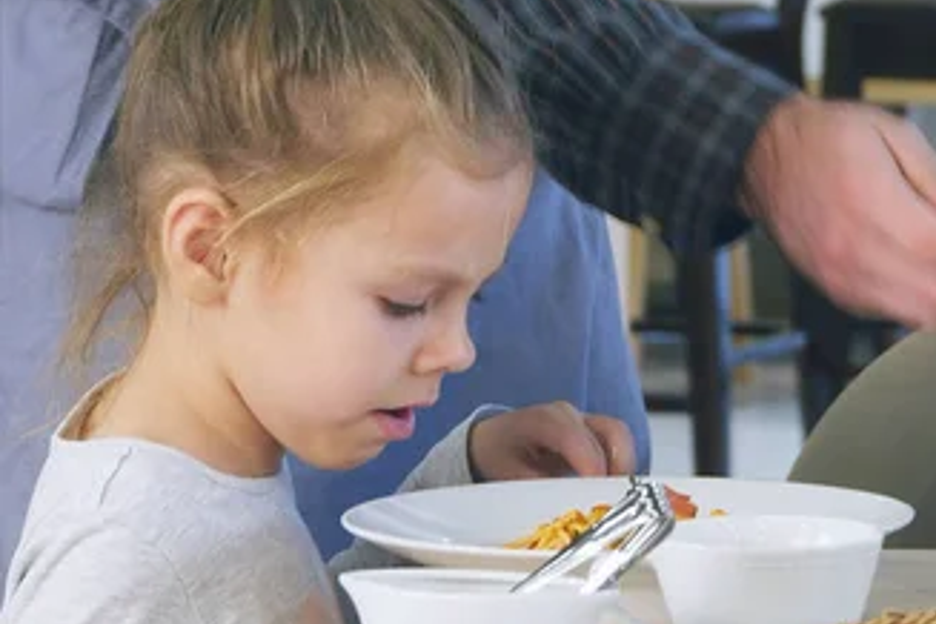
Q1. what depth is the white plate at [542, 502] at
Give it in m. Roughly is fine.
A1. About 2.31 m.

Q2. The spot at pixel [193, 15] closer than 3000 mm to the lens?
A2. yes

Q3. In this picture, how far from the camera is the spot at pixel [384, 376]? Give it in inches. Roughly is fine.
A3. I'd say 89 in.

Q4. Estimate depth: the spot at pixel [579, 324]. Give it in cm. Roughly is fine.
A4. Looks like 283 cm.

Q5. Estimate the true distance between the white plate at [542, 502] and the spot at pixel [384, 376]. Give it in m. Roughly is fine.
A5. Roughly 0.11 m.

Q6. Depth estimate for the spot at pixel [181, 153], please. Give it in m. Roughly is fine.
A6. Somewhere near 2.32 m.

